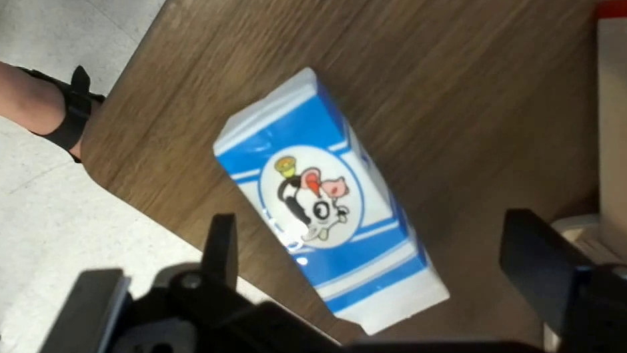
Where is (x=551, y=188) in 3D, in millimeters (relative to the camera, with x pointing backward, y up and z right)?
(-212, -5, 100)

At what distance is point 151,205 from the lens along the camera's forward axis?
217mm

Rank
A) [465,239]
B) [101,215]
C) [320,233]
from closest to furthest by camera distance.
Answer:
[320,233]
[465,239]
[101,215]

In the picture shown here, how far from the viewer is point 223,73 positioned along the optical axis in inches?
7.70

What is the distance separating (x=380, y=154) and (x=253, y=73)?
6.3 centimetres

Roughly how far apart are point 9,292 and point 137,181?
3.578ft

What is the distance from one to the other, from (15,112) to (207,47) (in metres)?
0.508

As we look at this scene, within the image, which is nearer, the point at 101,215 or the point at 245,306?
the point at 245,306

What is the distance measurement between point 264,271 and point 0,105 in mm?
498

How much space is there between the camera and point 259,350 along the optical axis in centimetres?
8.6

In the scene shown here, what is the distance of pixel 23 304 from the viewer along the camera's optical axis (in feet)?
3.573

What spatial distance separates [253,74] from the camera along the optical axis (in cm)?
19.6

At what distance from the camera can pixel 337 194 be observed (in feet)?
0.563

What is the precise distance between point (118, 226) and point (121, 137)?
874 millimetres

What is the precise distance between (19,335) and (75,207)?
0.391 meters

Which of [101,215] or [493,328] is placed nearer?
[493,328]

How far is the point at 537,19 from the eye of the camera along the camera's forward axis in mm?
188

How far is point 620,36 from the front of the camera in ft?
0.548

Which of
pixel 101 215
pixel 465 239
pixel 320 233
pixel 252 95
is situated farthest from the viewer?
pixel 101 215

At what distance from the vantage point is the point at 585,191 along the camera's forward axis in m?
0.212

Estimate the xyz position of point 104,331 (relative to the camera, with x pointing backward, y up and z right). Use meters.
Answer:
(-0.090, -0.029, -0.039)

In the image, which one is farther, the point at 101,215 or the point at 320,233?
the point at 101,215

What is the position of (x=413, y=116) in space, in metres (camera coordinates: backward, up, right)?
(-0.202, 0.025, 0.040)
